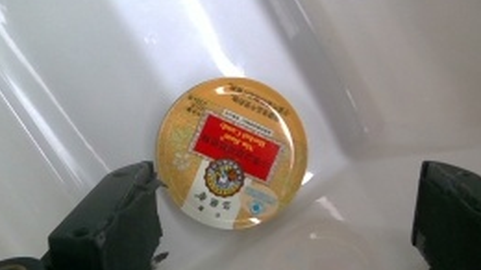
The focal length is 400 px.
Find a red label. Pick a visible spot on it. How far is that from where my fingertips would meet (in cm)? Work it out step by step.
Where the fingertips would meet: pixel (286, 189), depth ≈ 11.2 cm
Red label: pixel (234, 154), depth ≈ 18.1 cm
Ahead = object depth − fingertip depth = 18.1 − 11.2 = 6.9 cm
Right of the fingertips ≈ -1.8 cm
Down from the fingertips ≈ -1.2 cm
Total distance = √(ahead² + right² + down²) = √(6.9² + (-1.8)² + (-1.2)²) = 7.2 cm
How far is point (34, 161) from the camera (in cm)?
18.9
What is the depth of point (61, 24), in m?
0.188
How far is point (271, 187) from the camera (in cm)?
18.5
